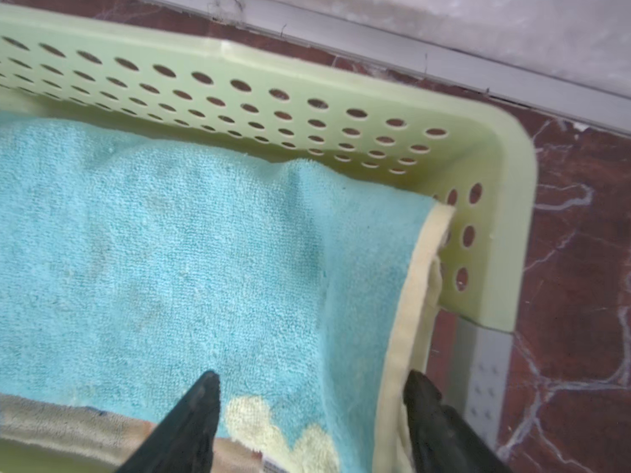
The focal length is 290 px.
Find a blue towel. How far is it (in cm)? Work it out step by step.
Position in the image: (131, 262)
Edge pixels: (126, 415), (195, 145)
Size in pixels = sqrt((195 - 126)^2 + (415 - 145)^2) = 279 px
True size ≈ 12.7 cm
Distance from the camera = focal length * true size / size in pixels = 290 * 12.7 / 279 = 13.2 cm
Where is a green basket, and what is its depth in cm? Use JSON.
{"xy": [10, 57], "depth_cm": 12.3}
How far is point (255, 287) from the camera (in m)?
0.133
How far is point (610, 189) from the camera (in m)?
0.170
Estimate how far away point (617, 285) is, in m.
0.167
